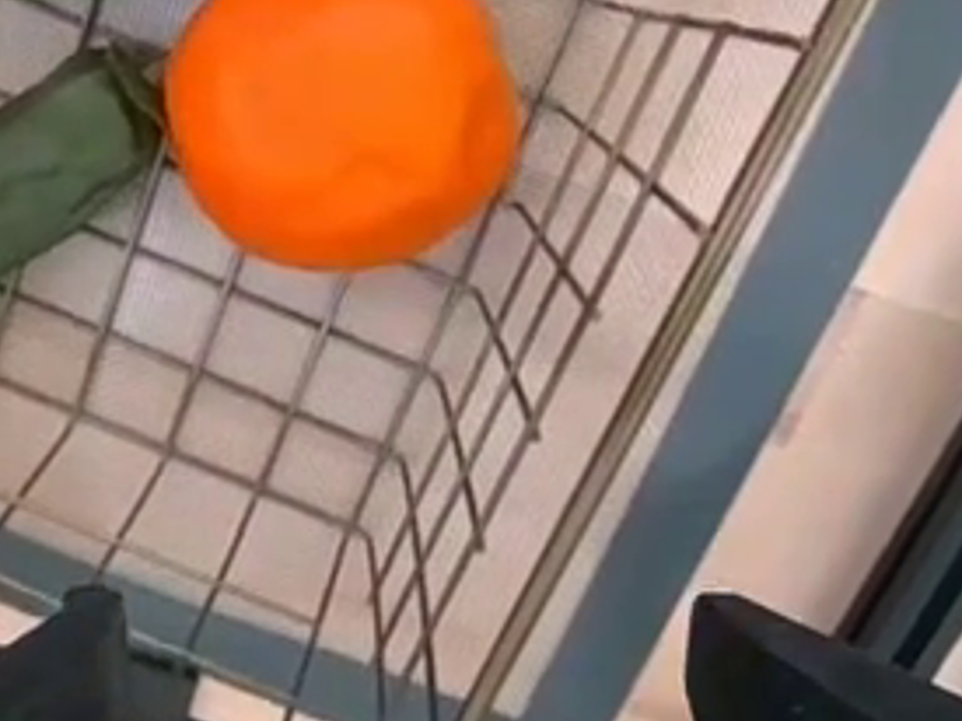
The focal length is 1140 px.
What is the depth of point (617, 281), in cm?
29.2
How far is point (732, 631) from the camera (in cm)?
9.7
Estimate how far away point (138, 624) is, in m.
0.350
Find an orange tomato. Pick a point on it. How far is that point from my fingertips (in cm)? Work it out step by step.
Where the fingertips would meet: pixel (431, 639), depth ≈ 10.9 cm
Orange tomato: pixel (344, 92), depth ≈ 22.2 cm
Forward = object depth - fingertip depth = 22.2 - 10.9 = 11.3 cm
Right of the fingertips ≈ -0.6 cm
Down from the fingertips ≈ -8.8 cm
Distance = √(forward² + right² + down²) = √(11.3² + (-0.6)² + (-8.8)²) = 14.3 cm
